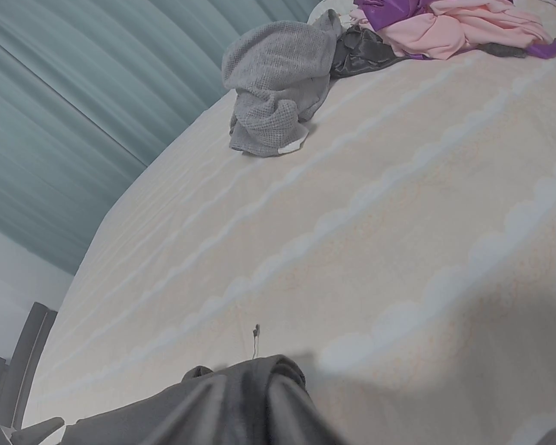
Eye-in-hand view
If you measured from the camera, would the surface at (48, 154) or the surface at (372, 357) be closer? the surface at (372, 357)
Estimate the real-world distance between the surface at (430, 155) and the surface at (80, 200). 82 inches
Along the optical axis, what's the offset from the surface at (356, 262) to the surface at (80, 200)? 49 inches
How far does the camera sit from the surface at (430, 155)? 6 inches
What is the range offset of the surface at (162, 81) behind the surface at (381, 148)? 38 inches
What's the straight distance from the surface at (356, 262) over to the surface at (381, 148)? 4 inches
